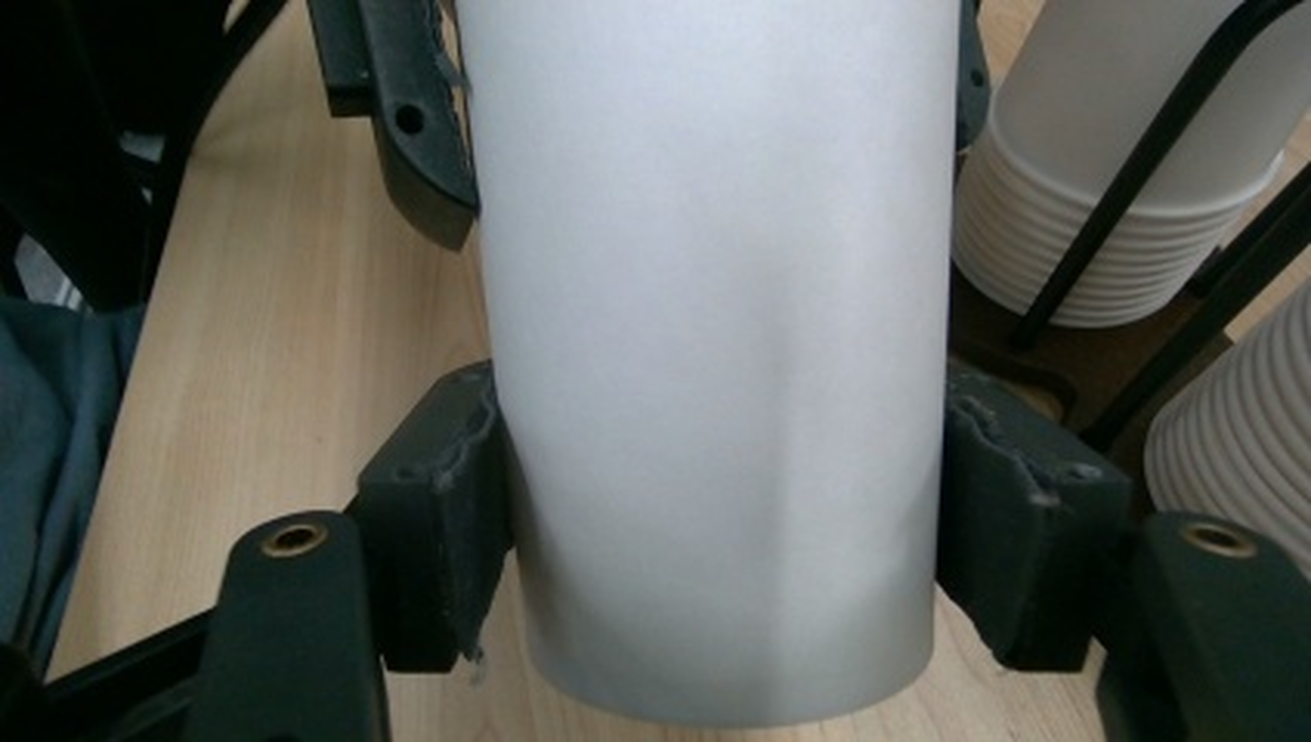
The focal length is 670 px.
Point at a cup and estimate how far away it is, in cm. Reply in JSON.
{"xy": [712, 344], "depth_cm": 6.8}
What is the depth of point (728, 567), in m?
0.072
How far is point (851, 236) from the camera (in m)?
0.068
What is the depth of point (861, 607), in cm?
7.5
